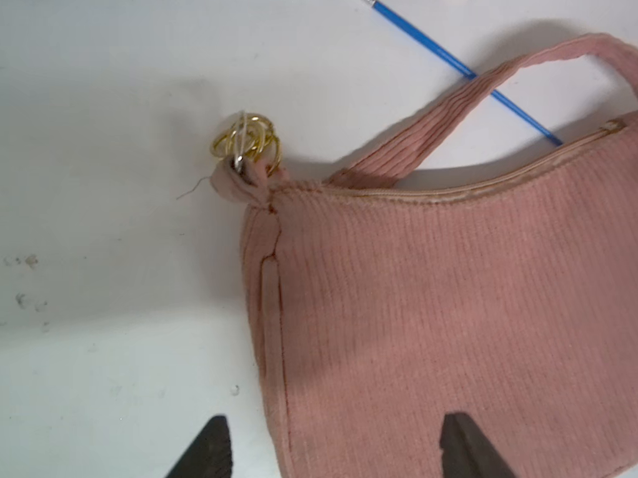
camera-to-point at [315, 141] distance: 20.3 centimetres
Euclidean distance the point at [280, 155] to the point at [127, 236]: 7.4 centimetres
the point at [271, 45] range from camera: 20.2 centimetres
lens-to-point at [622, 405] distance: 19.1 centimetres
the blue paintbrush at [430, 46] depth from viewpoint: 21.3 centimetres
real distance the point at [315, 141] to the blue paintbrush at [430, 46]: 8.1 centimetres
